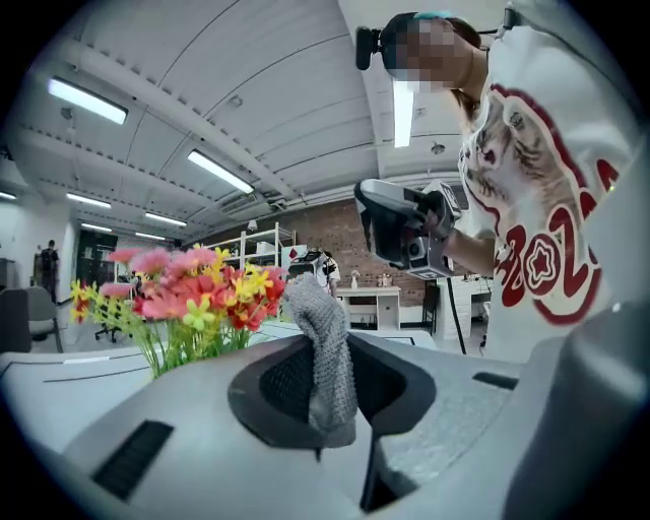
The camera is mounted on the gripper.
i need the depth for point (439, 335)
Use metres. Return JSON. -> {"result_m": 1.91}
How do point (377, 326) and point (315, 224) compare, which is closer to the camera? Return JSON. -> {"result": "point (377, 326)"}
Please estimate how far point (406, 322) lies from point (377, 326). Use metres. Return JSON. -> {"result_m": 0.60}
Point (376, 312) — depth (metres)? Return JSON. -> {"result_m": 2.55}
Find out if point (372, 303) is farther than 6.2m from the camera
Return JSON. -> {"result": false}
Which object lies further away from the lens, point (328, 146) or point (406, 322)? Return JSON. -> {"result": "point (406, 322)"}
